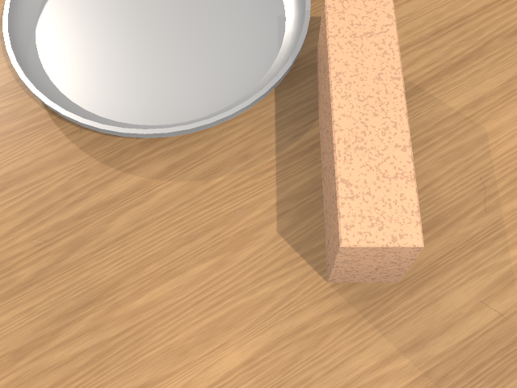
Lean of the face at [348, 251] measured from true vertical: 0°
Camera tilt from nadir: 25°
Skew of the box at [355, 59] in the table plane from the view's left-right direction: 90°
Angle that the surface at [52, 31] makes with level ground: 0°
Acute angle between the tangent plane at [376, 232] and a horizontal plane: 0°
